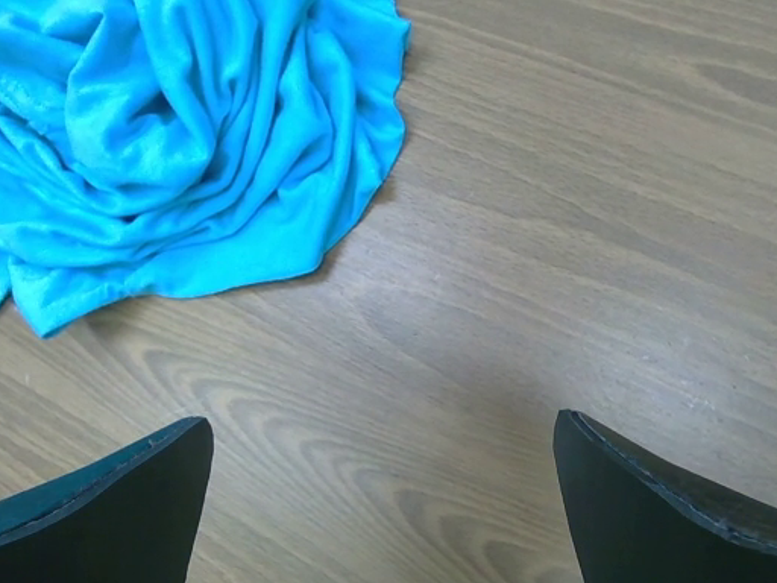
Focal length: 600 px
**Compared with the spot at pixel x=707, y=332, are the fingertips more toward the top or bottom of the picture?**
The fingertips are nearer the bottom of the picture than the spot at pixel x=707, y=332.

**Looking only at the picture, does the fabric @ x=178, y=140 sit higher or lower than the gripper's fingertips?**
The fabric @ x=178, y=140 is higher in the picture.

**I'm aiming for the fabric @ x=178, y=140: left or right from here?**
Left!

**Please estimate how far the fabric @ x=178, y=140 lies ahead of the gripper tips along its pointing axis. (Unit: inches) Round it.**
Something like 6in.

